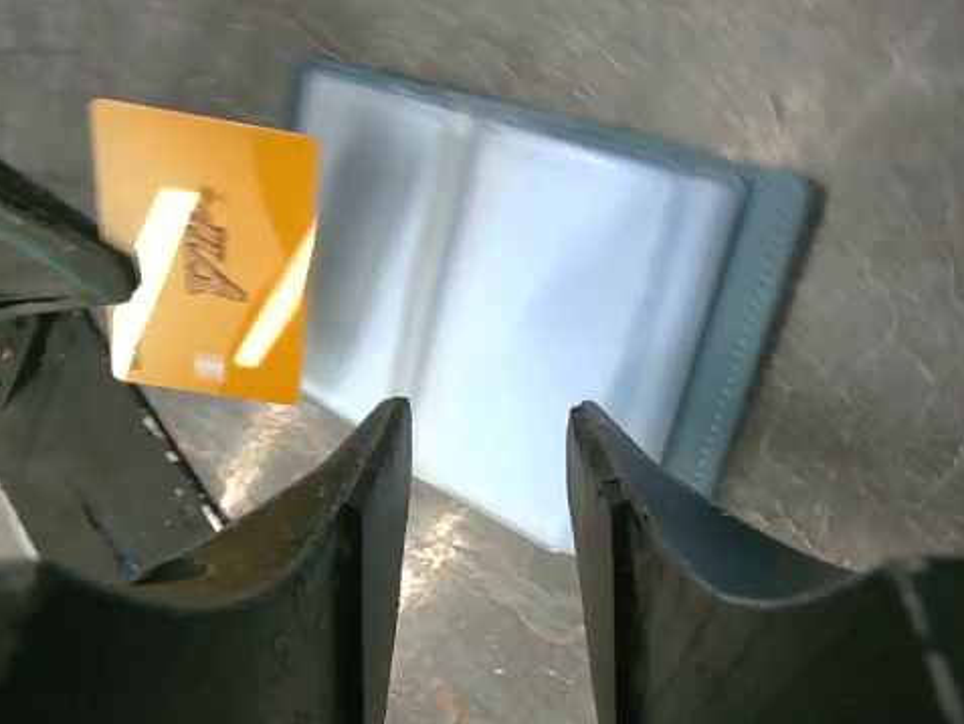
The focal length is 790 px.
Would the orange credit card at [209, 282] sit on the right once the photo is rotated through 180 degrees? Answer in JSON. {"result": "yes"}
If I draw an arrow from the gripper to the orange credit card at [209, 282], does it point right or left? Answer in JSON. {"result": "left"}
